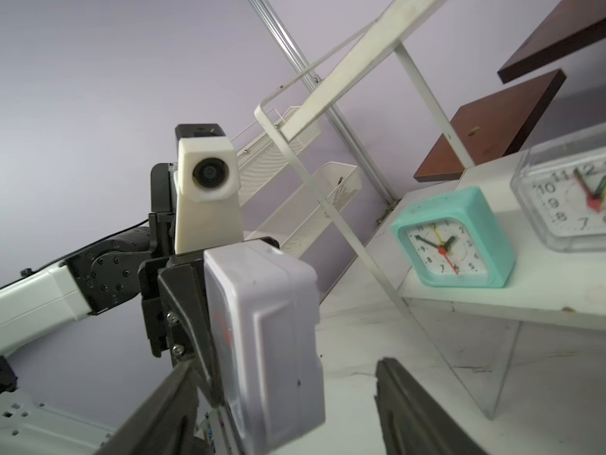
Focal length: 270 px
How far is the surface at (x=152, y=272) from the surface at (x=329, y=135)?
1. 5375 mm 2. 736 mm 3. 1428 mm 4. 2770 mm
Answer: 2. 736 mm
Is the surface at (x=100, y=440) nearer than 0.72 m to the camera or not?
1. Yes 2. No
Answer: 1. Yes
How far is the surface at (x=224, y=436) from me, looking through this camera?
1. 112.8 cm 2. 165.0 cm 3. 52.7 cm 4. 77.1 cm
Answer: 3. 52.7 cm
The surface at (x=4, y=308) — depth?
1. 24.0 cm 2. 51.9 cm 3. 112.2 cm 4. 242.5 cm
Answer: 1. 24.0 cm
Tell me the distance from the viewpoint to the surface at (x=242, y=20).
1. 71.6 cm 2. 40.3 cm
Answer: 1. 71.6 cm
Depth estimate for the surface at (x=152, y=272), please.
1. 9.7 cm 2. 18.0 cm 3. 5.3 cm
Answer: 2. 18.0 cm
